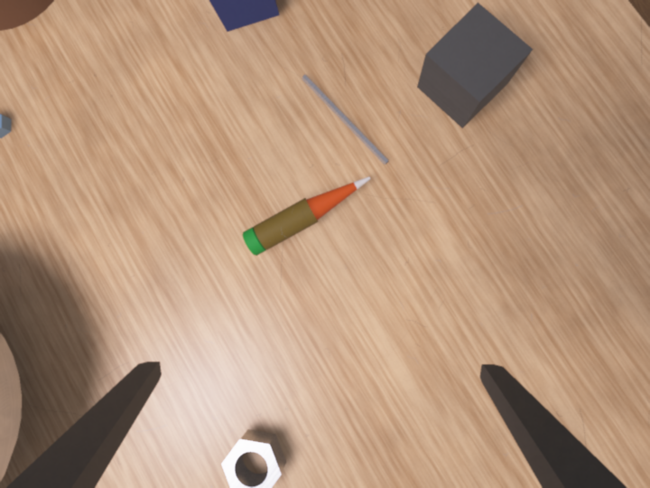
Relative to the gripper's current aim, how far over and up or down is the nut @ (x=263, y=446)? Measure in mm.
Answer: left: 36, then down: 130
Along the approach direction, how far is the driver bit @ (x=345, y=119) past the fingertips? Measure in mm. Leave out the unit.
Answer: 194
Determine whether the marker @ (x=295, y=218) is within 260mm of the end-effector fingertips.
Answer: yes
Sideways, where's the driver bit @ (x=345, y=119) compared to the fingertips? Measure in mm.
Answer: right: 15
Work out where to send the fingers, relative to themselves, to reach the block @ (x=471, y=64). Measure in mm.
Answer: right: 83, then up: 87, then forward: 158
